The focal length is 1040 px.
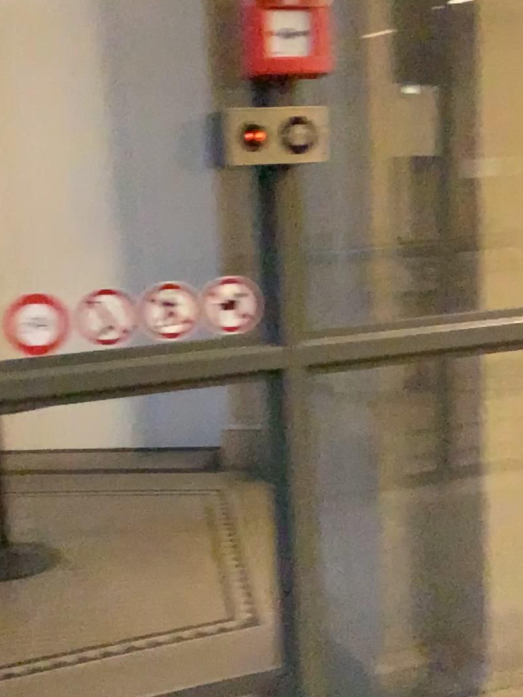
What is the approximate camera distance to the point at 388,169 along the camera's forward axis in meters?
2.48

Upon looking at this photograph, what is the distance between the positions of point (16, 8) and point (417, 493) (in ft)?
4.82

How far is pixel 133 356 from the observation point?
169 centimetres

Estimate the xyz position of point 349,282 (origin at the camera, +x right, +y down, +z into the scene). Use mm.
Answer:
(210, -158, 2505)

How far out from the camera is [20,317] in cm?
163

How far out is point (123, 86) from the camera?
1.68 meters

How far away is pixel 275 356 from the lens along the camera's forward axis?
1811 millimetres

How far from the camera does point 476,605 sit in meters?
2.52

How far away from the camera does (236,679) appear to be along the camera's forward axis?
1870 millimetres

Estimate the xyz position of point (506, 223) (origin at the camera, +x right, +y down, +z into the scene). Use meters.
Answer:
(0.57, -0.29, 2.45)

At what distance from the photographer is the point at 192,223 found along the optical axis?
1.74 meters

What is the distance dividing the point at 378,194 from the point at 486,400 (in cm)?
55

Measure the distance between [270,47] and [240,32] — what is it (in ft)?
0.18

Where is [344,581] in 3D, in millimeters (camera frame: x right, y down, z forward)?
(179, 503, 2237)

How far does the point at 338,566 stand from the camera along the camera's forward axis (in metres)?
2.28
